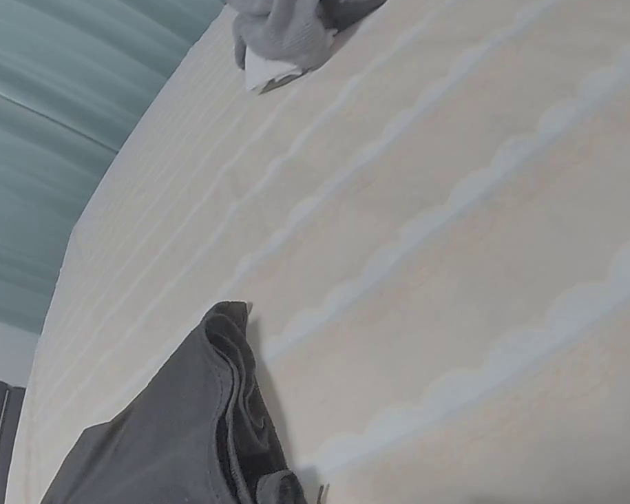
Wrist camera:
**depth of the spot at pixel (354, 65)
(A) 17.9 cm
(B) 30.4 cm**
(B)

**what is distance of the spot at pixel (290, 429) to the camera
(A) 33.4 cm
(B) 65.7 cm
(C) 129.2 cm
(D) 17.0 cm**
(D)

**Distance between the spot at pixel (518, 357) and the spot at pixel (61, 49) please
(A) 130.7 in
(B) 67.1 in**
(B)

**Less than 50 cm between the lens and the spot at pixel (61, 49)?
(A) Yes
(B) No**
(B)

